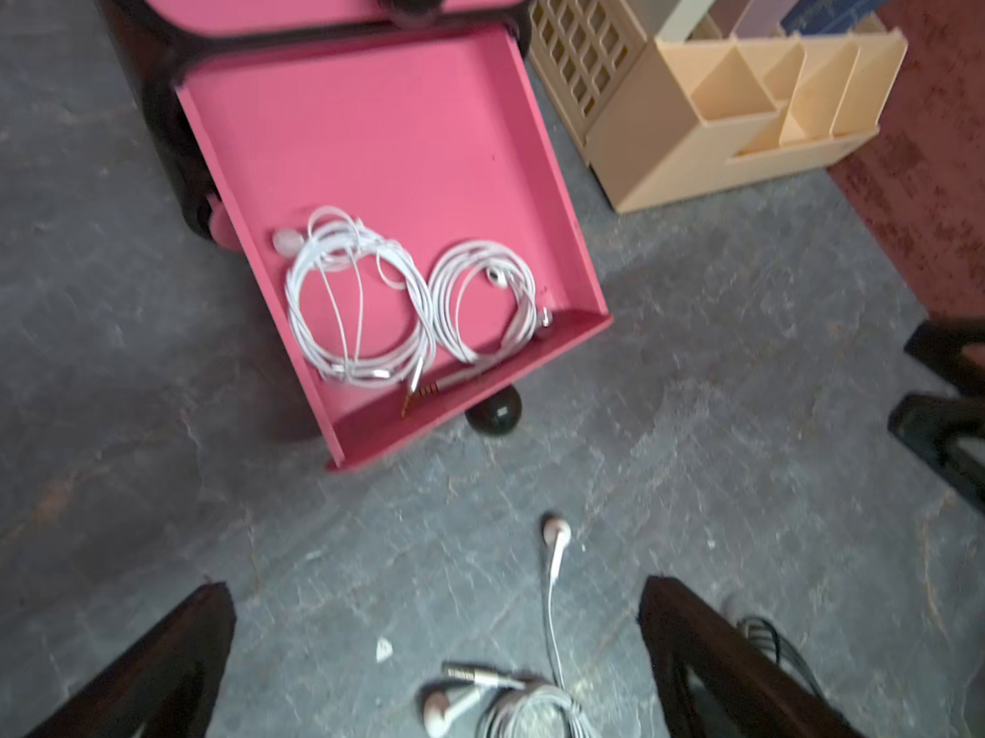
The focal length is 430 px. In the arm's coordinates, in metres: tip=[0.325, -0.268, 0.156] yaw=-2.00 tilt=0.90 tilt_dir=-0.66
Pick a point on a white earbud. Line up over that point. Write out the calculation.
White earbud: at (445, 708)
Going straight down, the gripper lands at: (363, 574)
Offset right in the picture ≈ 0.041 m
Offset up in the picture ≈ -0.055 m
Picture right, in the arm's axes = (cos(yaw), sin(yaw)) = (cos(-2.00), sin(-2.00)) = (-0.416, -0.909)
Picture up, in the arm's axes = (-sin(yaw), cos(yaw)) = (0.909, -0.416)
Move = offset right × picture right + offset up × picture up = 0.041 × (-0.416, -0.909) + (-0.055) × (0.909, -0.416) = (-0.067, -0.014) m
New position = tip + move = (0.325, -0.268) + (-0.067, -0.014) = (0.258, -0.282) m
Distance to move = √((-0.067)² + (-0.014)²) = 0.068 m
Lined up before the move (within 0.02 m)? 0.068 ≥ 0.02, so no
